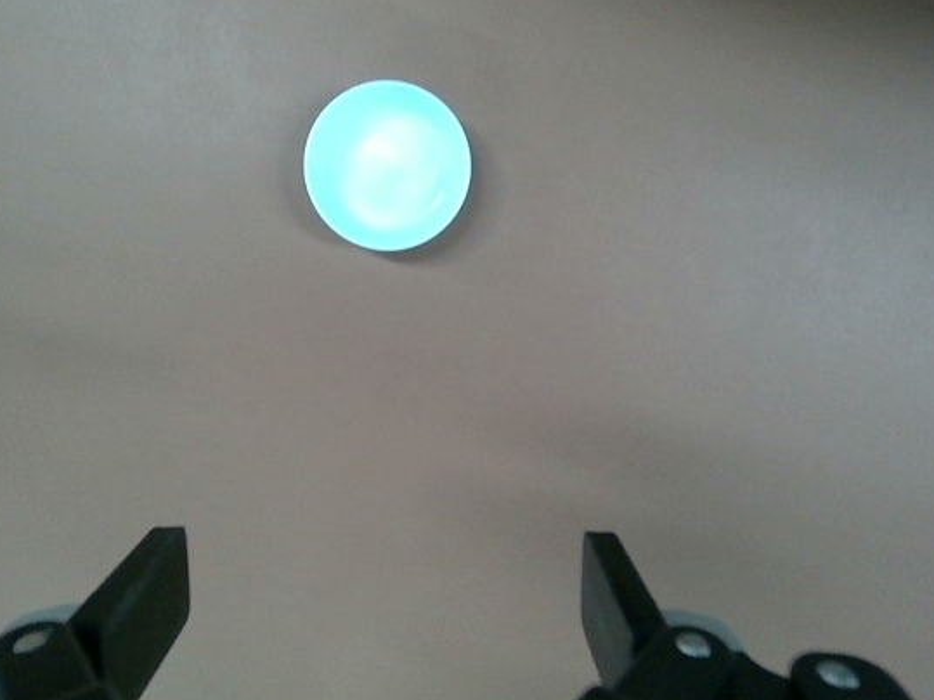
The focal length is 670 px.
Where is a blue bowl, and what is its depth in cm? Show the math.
Position in the image: (390, 165)
Endpoints: (327, 105), (447, 225)
Span in the image = √((447 − 327)² + (225 − 105)²) = 170 px
Real span ≈ 12.4 cm
Depth = focal length × real span ÷ span in the image = 670 × 12.4 ÷ 170 = 48.9 cm
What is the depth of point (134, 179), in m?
0.528
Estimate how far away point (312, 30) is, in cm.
51.5
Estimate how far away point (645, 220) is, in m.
0.531
